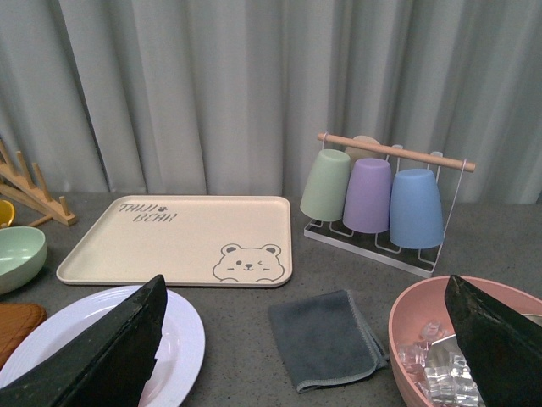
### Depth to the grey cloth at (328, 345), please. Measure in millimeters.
419

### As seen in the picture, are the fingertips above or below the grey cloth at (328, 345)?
above

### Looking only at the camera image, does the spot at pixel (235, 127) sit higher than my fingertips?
yes

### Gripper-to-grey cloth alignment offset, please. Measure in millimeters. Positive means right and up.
+62, -289

